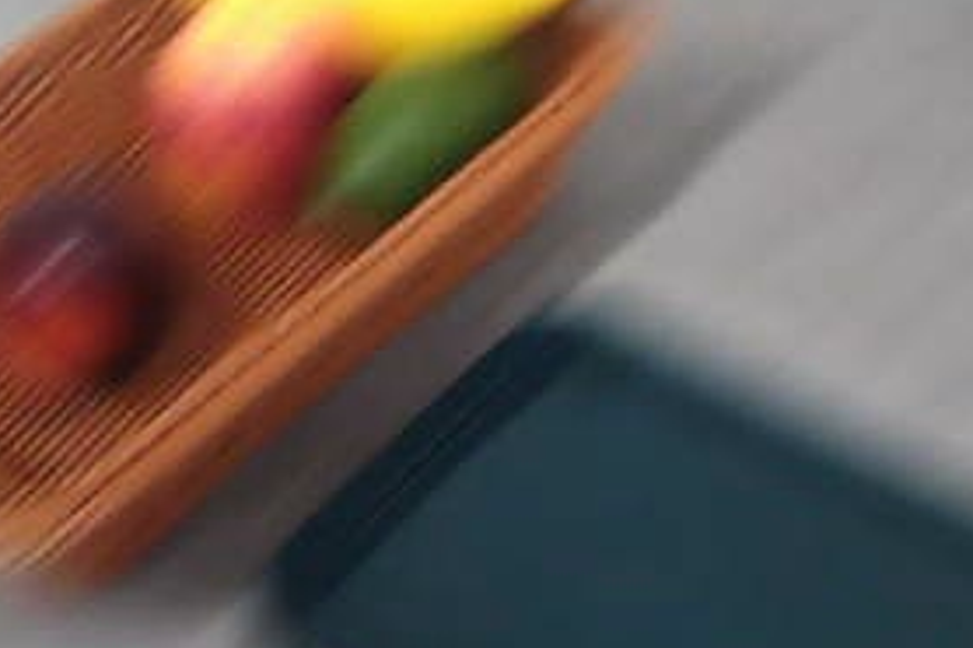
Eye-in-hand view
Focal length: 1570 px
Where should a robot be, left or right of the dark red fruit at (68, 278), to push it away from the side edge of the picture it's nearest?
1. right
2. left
2
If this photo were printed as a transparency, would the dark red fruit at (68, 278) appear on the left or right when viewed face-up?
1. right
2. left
2
